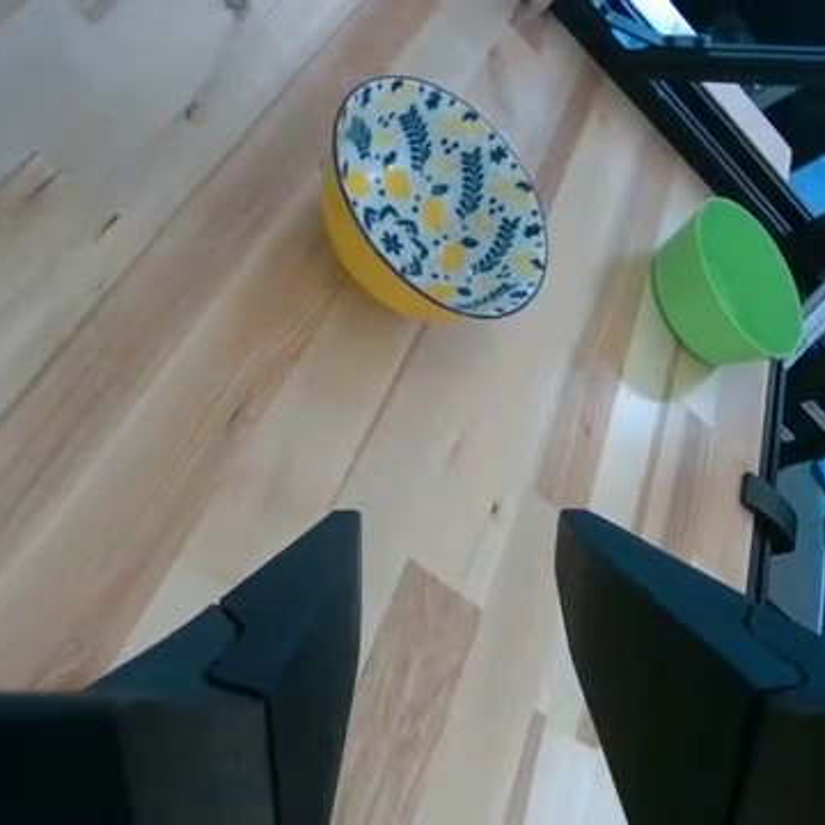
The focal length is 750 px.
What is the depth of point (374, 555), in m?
0.317
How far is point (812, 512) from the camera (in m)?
2.253
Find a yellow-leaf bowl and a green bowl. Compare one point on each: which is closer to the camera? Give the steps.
Yellow-leaf bowl: at (429, 202), depth ~ 38.4 cm
Green bowl: at (725, 333), depth ~ 48.3 cm
Comparison: 38.4 < 48.3
Closer to the camera: yellow-leaf bowl
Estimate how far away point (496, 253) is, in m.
0.376
